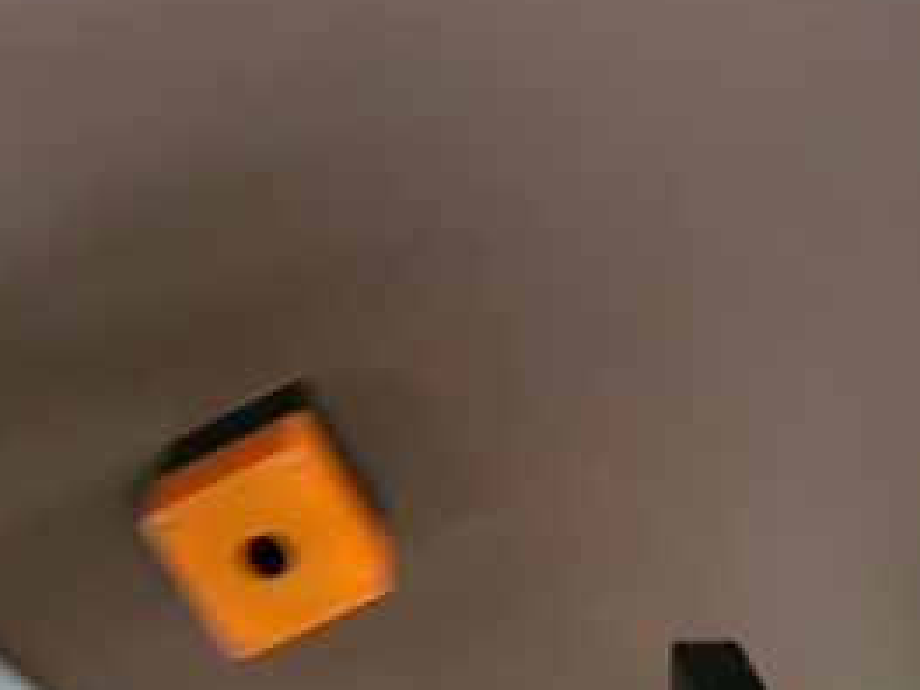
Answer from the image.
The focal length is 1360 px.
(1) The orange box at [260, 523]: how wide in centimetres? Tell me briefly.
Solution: 8.5 cm, roughly.
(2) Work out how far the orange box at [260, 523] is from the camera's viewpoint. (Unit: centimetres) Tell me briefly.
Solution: Somewhere near 55.1 cm.
